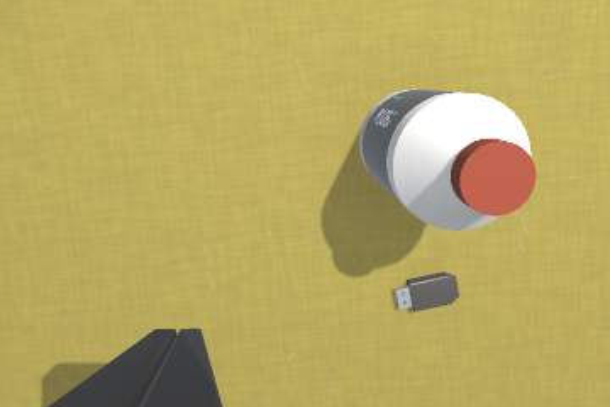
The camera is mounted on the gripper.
To grasp pixel [287, 392], the jaws have to slide right.
To line the gripper up with the bottle, it needs to move 0.099 metres to the right.
To line the gripper up with the plug at [427, 292], it needs to move 0.130 metres to the right.
The along-axis distance from the fingertips to the bottle works out to 0.129 metres.
